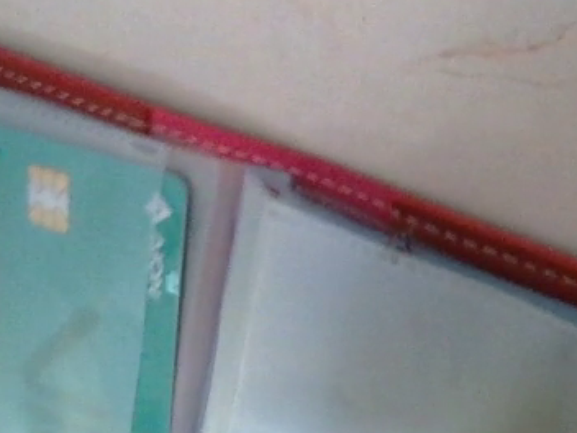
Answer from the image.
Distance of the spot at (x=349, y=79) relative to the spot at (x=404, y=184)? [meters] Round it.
0.02
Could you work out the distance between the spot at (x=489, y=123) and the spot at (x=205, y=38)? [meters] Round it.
0.05
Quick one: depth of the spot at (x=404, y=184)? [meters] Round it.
0.10
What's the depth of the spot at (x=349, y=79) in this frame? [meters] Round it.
0.10
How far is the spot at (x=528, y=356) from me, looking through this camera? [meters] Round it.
0.10
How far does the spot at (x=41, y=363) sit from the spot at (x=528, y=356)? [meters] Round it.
0.09
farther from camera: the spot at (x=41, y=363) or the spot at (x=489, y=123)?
spot at (x=41, y=363)
